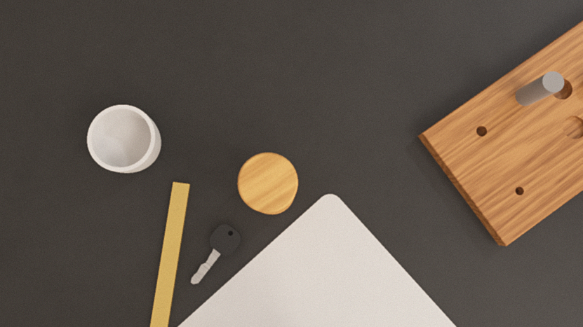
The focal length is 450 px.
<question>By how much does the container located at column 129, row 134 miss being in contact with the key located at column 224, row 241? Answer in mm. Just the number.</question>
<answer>73</answer>
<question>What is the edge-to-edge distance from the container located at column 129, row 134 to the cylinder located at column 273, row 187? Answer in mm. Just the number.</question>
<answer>75</answer>
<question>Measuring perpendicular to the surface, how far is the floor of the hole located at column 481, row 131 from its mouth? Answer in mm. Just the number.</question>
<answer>9</answer>
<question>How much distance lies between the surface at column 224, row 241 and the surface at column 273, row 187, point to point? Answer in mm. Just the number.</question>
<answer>98</answer>
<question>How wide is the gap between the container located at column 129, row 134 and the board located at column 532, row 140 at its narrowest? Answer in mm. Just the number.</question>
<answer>206</answer>
